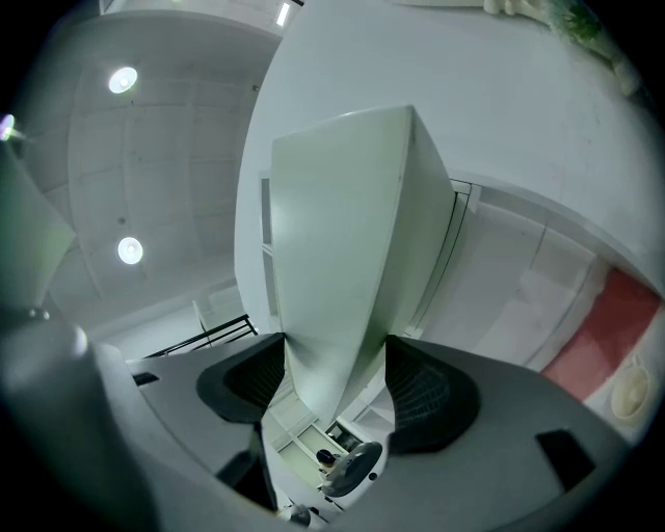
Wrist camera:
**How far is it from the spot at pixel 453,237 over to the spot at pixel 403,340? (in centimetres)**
about 19.6 centimeters

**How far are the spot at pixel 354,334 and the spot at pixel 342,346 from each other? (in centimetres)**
about 1.3 centimeters

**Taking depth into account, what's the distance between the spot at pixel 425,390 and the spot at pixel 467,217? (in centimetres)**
about 22.2 centimeters

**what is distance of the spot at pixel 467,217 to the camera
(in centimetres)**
about 17.3 centimeters

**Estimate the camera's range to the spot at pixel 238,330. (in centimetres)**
about 232.5 centimeters

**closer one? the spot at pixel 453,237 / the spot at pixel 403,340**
the spot at pixel 403,340

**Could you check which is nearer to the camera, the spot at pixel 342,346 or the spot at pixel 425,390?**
the spot at pixel 425,390

